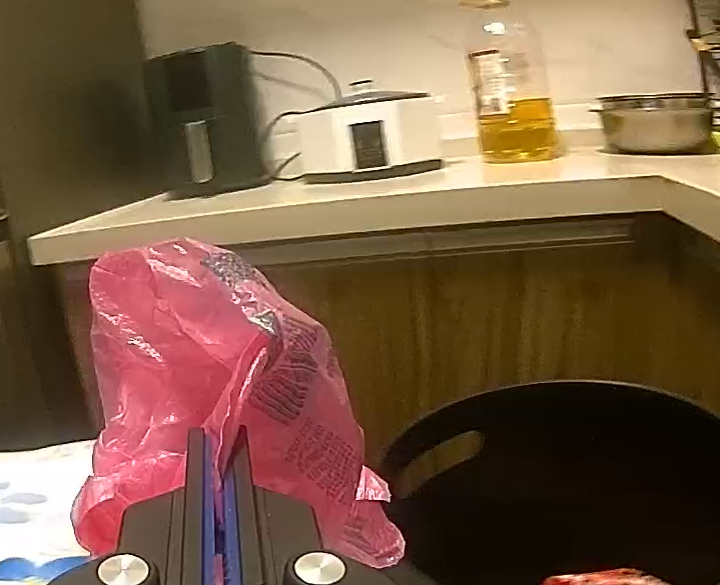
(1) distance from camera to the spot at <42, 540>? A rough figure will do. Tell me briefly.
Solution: 38 cm or so.
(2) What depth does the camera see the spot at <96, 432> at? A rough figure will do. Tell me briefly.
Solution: Approximately 104 cm.
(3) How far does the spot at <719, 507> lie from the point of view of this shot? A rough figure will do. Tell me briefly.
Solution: About 30 cm from the camera.
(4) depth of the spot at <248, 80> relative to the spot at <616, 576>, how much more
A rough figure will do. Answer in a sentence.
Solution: It's 84 cm farther away.
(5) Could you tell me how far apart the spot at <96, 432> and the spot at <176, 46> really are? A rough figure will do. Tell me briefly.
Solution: Around 91 cm, point to point.
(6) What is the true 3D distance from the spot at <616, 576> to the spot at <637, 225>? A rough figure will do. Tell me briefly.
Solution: Somewhere around 55 cm.
